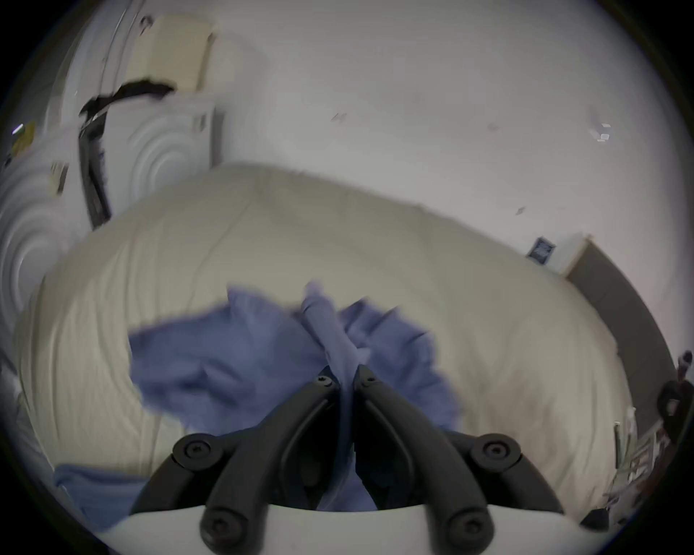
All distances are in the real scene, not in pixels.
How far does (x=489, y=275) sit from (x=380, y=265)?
0.33 metres

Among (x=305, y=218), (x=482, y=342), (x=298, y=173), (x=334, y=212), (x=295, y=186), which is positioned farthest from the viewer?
(x=298, y=173)

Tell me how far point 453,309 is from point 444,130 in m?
0.79

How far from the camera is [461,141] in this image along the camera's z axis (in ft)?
2.17

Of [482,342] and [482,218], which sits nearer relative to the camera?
[482,342]

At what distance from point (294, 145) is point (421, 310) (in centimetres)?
90.5

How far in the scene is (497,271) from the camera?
50.2 cm

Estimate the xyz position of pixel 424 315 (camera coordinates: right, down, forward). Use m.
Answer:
(0.115, 0.056, 0.290)

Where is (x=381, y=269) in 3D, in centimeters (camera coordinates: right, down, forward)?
(5.9, -1.6, 35.2)

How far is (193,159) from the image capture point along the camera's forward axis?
642 mm

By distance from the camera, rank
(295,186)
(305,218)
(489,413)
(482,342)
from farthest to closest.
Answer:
(295,186)
(305,218)
(482,342)
(489,413)

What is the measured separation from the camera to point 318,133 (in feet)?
2.49

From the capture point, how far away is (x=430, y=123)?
648 millimetres

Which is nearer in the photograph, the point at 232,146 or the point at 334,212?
the point at 334,212

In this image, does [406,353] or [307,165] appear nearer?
[406,353]

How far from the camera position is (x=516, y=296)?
16.56 inches

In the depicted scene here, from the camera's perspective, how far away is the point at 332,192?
2.085ft

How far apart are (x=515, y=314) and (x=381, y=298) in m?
0.34

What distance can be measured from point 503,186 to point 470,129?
0.31m

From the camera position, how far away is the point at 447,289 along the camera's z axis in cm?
35.7

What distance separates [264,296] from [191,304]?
9.9 centimetres

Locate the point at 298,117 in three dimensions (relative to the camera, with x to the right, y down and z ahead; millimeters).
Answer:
(-217, -720, 720)

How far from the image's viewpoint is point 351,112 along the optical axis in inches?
26.87
